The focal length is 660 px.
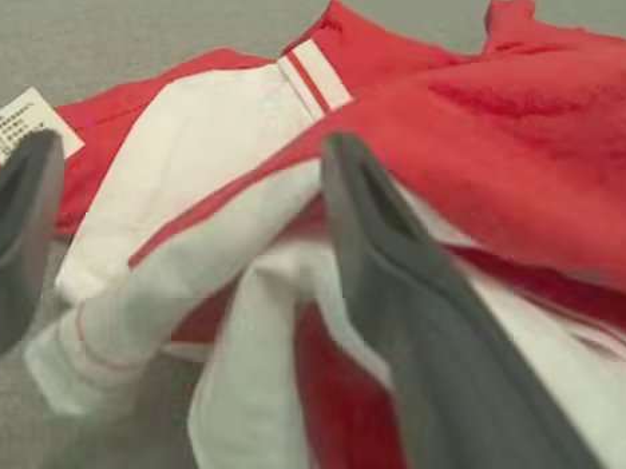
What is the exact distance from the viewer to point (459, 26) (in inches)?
15.75

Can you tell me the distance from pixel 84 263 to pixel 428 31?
0.269m

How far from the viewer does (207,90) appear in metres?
0.250

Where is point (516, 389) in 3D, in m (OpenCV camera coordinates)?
(0.019, 0.015, 0.073)

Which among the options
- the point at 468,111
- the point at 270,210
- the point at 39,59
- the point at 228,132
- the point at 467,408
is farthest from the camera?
the point at 39,59

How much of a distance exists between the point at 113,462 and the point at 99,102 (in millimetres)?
144

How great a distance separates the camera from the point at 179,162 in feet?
0.708

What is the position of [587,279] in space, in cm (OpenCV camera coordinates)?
(5.7, 0.8, 15.5)

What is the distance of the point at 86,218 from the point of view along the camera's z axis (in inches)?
7.83

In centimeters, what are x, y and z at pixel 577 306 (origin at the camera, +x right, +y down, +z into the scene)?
(5.6, 1.5, 16.1)

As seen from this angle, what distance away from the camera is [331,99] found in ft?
0.851

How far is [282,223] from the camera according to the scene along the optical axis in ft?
0.422

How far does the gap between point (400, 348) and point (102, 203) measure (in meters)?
0.139

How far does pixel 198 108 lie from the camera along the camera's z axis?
0.238 meters

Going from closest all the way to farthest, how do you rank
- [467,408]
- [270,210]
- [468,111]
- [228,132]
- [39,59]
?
[467,408] < [270,210] < [468,111] < [228,132] < [39,59]

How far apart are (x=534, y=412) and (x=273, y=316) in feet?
0.214

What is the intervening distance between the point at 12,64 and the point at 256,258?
21.1 cm

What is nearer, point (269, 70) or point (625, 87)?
point (625, 87)

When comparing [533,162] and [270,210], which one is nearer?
[270,210]

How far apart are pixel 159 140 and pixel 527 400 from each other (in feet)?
0.549

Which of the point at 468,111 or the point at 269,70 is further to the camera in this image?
the point at 269,70

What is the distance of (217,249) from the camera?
127 millimetres

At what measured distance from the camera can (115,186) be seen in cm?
20.0
